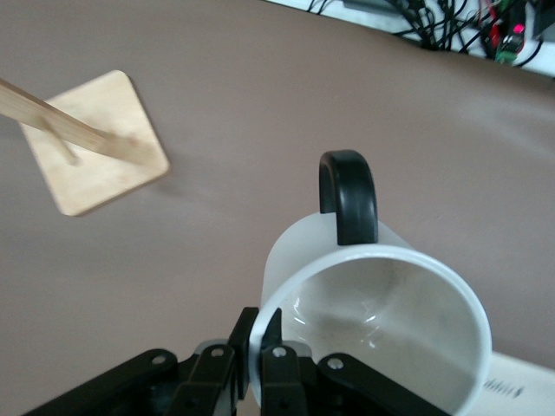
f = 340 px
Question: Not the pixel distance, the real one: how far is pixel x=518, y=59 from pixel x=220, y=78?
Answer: Looks like 45.1 centimeters.

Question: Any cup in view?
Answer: Yes.

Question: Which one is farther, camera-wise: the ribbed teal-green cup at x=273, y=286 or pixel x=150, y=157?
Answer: I don't see a ribbed teal-green cup.

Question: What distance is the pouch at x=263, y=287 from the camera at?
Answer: I can't see the pouch here.

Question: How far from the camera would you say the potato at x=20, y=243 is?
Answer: I don't see a potato.

